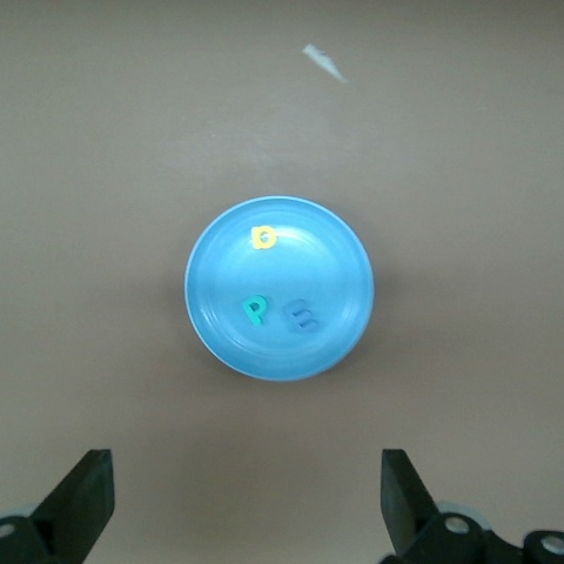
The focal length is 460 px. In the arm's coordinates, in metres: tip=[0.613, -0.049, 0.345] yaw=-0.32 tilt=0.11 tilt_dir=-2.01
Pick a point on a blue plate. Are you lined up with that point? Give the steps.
Blue plate: at (280, 275)
Where the gripper would land: (271, 284)
Gap right in the image: about 0.010 m
Gap up in the image: about 0.009 m
Image right, in the arm's axes = (cos(yaw), sin(yaw)) = (cos(-0.32), sin(-0.32)) = (0.949, -0.315)
Image up, in the arm's axes = (-sin(yaw), cos(yaw)) = (0.315, 0.949)
Move = gap right * image right + gap up * image up = 0.010 * (0.949, -0.315) + 0.009 * (0.315, 0.949) = (0.012, 0.005) m
Goal = tip + move = (0.613, -0.049) + (0.012, 0.005) = (0.625, -0.044) m
Distance to move = sqrt(0.012^2 + 0.005^2) = 0.013 m
Lined up (within 0.02 m)? 0.013 < 0.02, so yes
